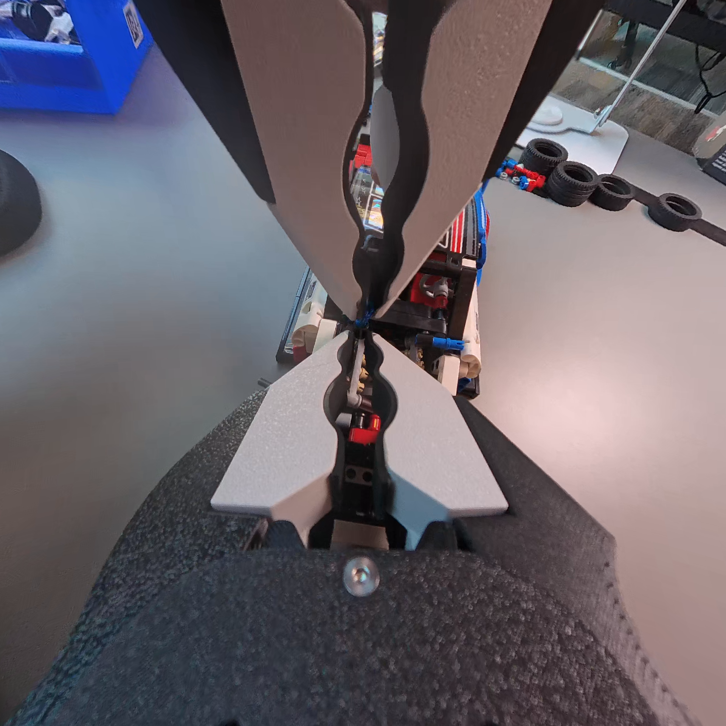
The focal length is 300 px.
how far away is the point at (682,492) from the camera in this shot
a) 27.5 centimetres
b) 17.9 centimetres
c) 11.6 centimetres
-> b
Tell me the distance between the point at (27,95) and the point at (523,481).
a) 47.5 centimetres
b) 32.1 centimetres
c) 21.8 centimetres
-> a
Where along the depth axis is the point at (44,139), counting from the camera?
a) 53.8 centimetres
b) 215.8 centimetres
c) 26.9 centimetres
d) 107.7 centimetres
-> c
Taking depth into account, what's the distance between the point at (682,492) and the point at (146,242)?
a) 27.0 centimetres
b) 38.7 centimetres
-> b
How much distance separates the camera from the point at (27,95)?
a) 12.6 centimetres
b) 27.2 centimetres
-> b
